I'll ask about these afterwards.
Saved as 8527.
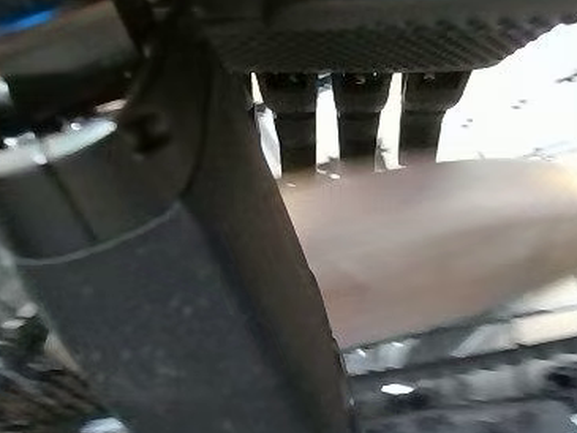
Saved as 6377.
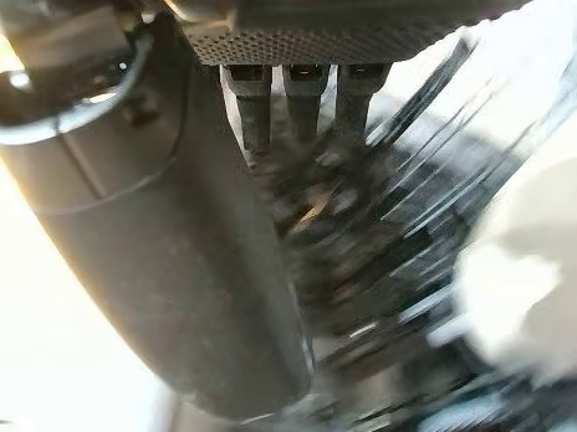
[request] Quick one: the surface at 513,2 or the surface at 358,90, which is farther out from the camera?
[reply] the surface at 358,90
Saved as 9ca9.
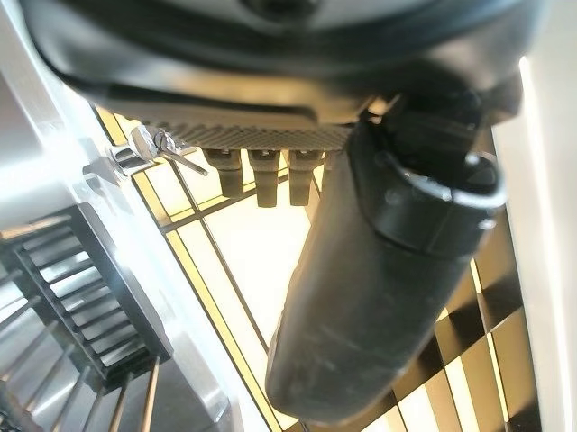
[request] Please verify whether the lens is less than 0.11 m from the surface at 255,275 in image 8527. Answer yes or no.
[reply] yes
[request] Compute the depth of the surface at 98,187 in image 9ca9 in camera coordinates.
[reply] 0.359 m
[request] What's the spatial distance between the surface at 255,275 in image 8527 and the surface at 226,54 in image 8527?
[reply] 0.031 m
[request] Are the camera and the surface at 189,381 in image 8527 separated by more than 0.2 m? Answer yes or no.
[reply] no
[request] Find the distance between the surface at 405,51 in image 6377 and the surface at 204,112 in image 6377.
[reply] 0.047 m
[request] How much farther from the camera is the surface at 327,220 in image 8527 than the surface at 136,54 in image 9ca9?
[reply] 0.073 m
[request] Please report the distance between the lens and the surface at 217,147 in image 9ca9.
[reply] 0.086 m
